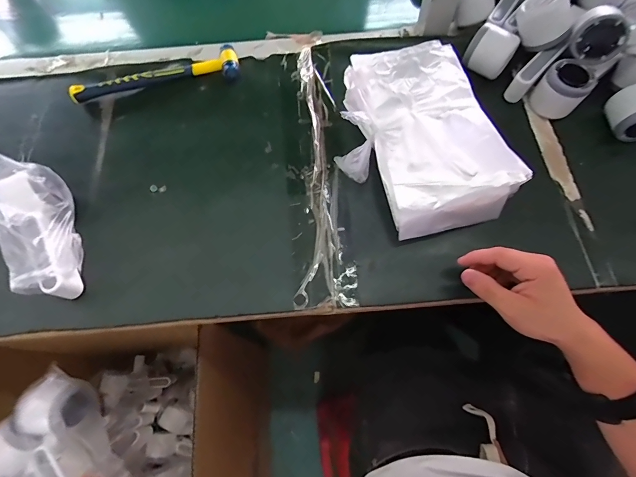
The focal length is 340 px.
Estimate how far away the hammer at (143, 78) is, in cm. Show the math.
Opposite edges: (68, 87), (238, 60)
Actual size parallel to the image plane ≈ 26.1 cm
Size in the image = √((238 - 68)² + (87 - 60)²) = 172 px
Distance = focal length × actual size / size in the image = 340 × 26.1 / 172 = 51.6 cm
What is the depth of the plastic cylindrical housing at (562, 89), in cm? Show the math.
Opposite edges: (581, 64), (541, 116)
Actual size parallel to the image plane ≈ 8.9 cm
Size in the image = √((581 - 541)² + (116 - 64)²) = 66 px
Distance = focal length × actual size / size in the image = 340 × 8.9 / 66 = 45.8 cm
